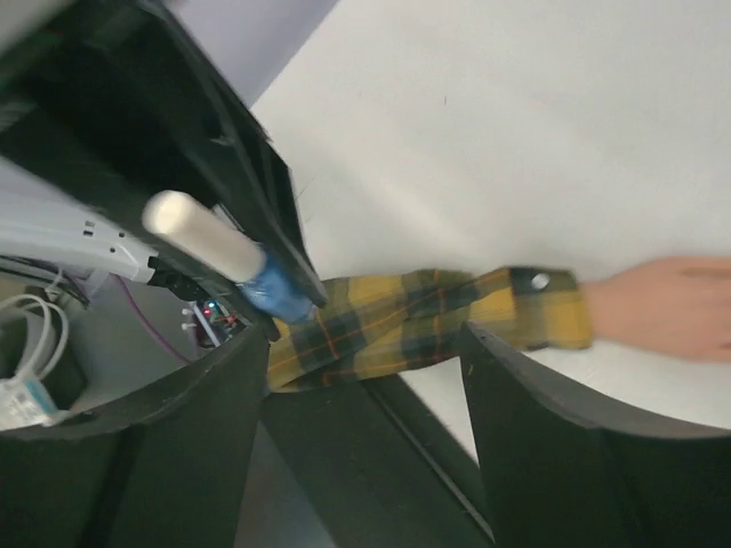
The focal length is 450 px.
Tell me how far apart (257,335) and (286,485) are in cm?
41.6

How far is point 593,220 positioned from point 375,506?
1.152ft

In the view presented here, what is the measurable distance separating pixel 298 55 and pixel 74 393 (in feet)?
2.082

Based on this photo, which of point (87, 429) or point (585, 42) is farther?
point (585, 42)

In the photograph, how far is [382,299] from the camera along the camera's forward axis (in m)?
0.455

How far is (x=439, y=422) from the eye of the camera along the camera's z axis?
44.1cm

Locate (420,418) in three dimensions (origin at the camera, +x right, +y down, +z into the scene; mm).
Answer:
(55, 140, 450)

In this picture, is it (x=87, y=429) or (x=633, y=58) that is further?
(x=633, y=58)

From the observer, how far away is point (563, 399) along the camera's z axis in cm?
8.4

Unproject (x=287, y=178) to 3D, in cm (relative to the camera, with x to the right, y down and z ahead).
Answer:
(-4.0, -5.1, 22.4)

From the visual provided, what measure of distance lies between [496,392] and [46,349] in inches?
31.97

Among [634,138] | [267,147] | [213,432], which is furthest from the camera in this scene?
[634,138]

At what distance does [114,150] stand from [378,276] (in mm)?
330

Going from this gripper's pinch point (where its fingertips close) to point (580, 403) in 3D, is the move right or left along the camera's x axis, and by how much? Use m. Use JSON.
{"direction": "right", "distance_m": 0.041}

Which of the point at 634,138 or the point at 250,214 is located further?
the point at 634,138

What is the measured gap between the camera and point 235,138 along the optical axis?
0.529 feet

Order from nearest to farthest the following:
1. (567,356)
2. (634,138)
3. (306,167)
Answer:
(567,356) → (634,138) → (306,167)

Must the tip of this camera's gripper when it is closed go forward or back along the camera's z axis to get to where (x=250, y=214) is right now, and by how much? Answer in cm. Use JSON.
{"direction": "forward", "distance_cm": 2.0}

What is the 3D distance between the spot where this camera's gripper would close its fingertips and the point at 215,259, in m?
0.056

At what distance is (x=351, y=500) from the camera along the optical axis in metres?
0.452

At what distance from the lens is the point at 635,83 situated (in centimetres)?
44.3

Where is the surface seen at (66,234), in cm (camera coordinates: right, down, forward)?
(-28.7, -4.3, 42.1)

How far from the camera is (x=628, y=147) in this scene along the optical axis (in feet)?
1.406

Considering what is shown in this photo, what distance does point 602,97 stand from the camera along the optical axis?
1.492 ft

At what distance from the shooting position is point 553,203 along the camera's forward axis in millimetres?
448

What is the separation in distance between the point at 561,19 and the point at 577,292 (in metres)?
0.337

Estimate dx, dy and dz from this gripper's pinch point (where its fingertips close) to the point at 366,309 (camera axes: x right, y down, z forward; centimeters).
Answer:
(0.1, 1.4, 31.2)
